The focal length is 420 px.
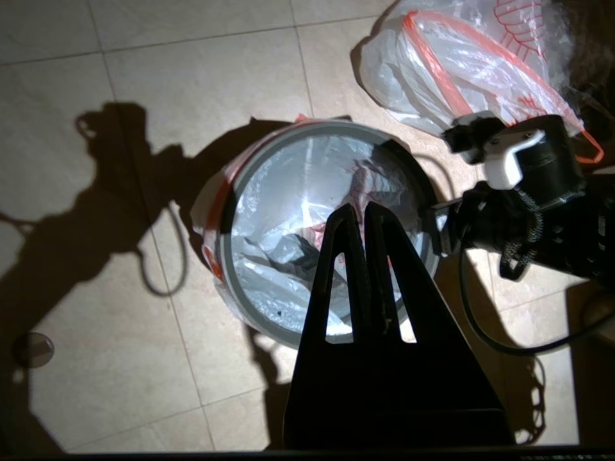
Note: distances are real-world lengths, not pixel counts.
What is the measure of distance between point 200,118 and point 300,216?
275 mm

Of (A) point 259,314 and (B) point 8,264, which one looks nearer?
(A) point 259,314

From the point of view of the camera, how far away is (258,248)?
0.476 metres

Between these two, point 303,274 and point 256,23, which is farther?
point 256,23

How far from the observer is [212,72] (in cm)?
68.2

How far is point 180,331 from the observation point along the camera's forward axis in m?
0.710

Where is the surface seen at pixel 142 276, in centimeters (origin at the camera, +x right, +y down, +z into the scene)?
(-27.1, 7.6, 68.8)

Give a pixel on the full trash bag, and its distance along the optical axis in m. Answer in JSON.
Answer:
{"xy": [457, 70], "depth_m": 0.616}

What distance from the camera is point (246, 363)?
2.430 ft

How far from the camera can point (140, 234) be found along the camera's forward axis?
681 mm

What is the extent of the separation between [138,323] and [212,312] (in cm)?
12.0

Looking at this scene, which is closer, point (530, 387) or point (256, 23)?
point (256, 23)

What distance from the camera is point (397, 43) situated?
603 millimetres

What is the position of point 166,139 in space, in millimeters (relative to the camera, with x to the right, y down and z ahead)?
(-227, -147, 676)

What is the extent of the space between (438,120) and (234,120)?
343mm

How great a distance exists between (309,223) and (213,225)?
0.504 ft

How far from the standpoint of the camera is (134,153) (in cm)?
66.8

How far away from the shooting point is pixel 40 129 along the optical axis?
2.095ft
